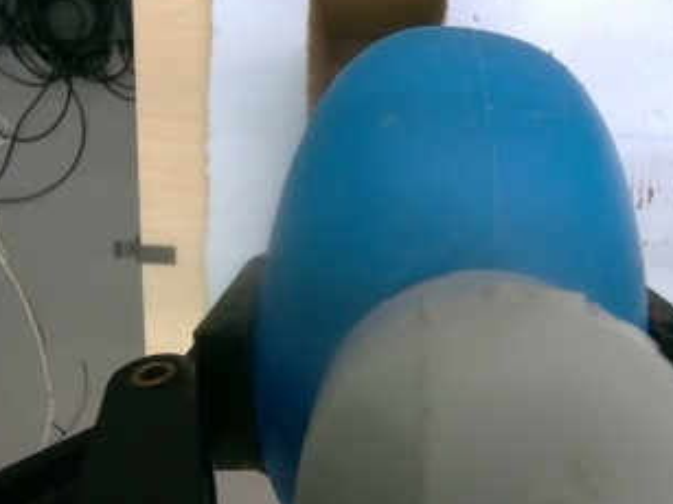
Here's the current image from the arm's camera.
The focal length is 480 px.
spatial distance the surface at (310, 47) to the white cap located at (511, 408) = 33.9 cm
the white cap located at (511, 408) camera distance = 5.5 cm
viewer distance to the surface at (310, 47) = 34.7 cm
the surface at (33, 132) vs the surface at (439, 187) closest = the surface at (439, 187)
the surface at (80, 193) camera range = 123.4 cm
